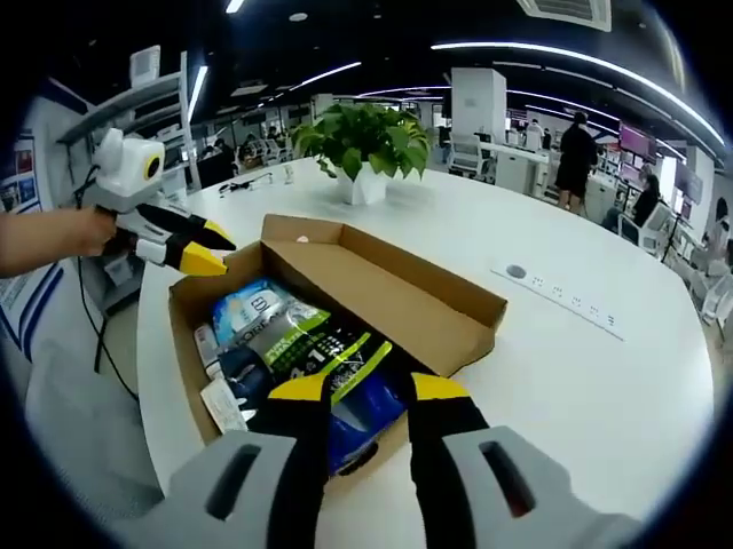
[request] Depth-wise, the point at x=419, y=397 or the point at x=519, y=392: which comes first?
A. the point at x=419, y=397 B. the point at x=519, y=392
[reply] A
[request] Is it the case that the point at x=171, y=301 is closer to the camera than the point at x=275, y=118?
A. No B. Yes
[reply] B
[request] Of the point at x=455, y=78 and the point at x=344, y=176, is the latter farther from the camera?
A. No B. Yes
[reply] A
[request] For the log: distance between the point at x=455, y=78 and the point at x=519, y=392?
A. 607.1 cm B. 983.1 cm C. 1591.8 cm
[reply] A
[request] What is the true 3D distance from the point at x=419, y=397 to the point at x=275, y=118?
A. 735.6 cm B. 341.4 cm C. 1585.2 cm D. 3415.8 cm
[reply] A
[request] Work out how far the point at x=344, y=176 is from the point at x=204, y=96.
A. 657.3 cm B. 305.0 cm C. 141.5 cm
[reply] A
